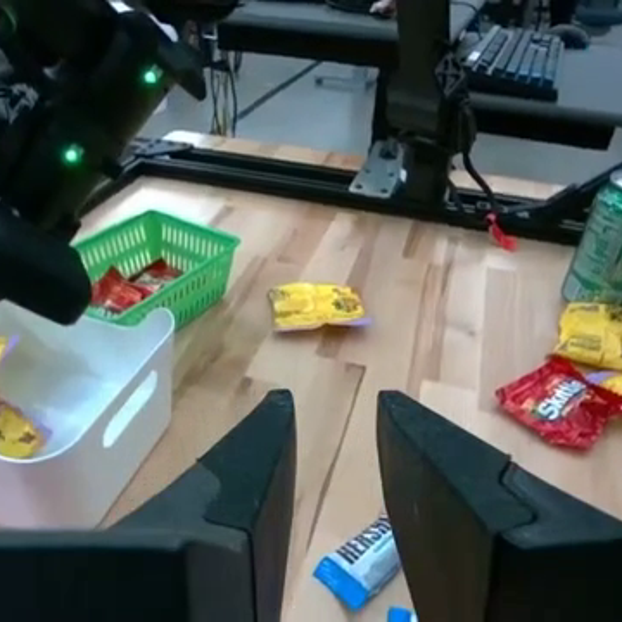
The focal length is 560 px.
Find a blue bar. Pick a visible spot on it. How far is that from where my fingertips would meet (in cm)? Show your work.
Where the fingertips would meet: at (338, 414), depth: about 11.0 cm
Blue bar: at (360, 562), depth: about 29.5 cm
Forward = object depth - fingertip depth = 29.5 - 11.0 = 18.5 cm
Right of the fingertips: about 2.9 cm
Down from the fingertips: about 11.1 cm
Straight-line distance = sqrt(forward^2 + right^2 + down^2) = sqrt(18.5^2 + 2.9^2 + 11.1^2) = 21.8 cm
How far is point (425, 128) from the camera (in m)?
0.585
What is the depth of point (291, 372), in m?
0.438
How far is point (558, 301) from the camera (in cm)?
53.2
